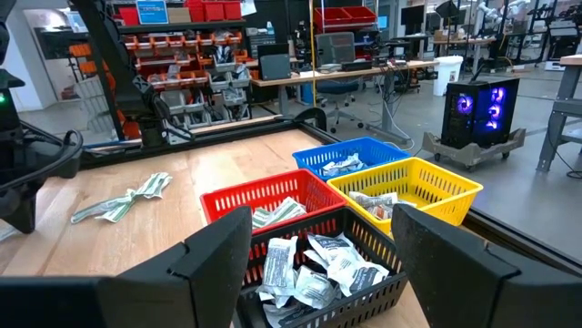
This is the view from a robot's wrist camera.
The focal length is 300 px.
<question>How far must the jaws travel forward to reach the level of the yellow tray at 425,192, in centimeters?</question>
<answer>It's 27.8 centimeters.</answer>
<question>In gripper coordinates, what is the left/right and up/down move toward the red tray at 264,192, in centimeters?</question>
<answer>In the gripper's own frame, pointing the fingers straight at the red tray at 264,192 calls for a shift of 4.9 centimeters to the left and 12.0 centimeters down.</answer>
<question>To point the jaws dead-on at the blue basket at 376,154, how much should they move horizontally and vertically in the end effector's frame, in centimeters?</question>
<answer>To line the gripper up with the blue basket at 376,154 in its own frame, it should move 13.3 centimeters to the right and 10.1 centimeters down.</answer>
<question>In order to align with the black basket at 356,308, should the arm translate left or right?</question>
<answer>It's right for the black basket at 356,308.</answer>
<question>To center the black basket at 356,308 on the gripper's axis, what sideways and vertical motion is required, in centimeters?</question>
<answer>The sideways and vertical offset from the gripper's axis to the black basket at 356,308 is 4.2 centimeters to the right and 13.6 centimeters down.</answer>
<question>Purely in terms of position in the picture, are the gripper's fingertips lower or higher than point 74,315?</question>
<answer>In the picture, the gripper's fingertips appear higher than point 74,315.</answer>
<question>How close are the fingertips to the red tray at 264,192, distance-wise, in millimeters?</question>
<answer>The red tray at 264,192 is 301 millimeters away.</answer>
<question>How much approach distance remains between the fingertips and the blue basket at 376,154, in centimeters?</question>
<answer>38.3 centimeters in the pointing direction.</answer>
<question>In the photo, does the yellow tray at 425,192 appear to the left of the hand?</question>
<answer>no</answer>
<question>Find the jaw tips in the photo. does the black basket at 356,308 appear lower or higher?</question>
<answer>In the photo, the black basket at 356,308 appears lower than the jaw tips.</answer>
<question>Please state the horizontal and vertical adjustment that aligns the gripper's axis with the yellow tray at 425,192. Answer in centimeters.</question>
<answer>To center the yellow tray at 425,192 on the tool axis, the gripper moves 17.5 centimeters to the right and 12.3 centimeters down.</answer>
